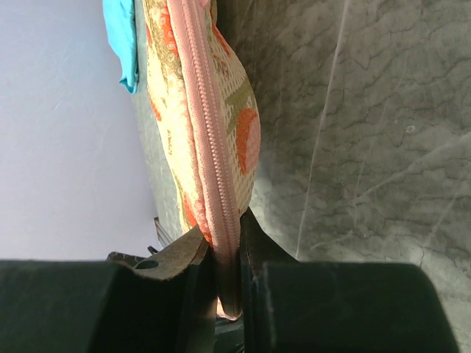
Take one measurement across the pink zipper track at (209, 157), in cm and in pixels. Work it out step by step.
True span ≈ 1.1 cm
Opposite edges: (197, 159), (228, 155)
Span in pixels = sqrt((228 - 197)^2 + (159 - 155)^2) = 31 px
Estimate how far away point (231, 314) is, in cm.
11.7
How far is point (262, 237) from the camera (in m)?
0.098
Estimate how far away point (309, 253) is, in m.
0.202
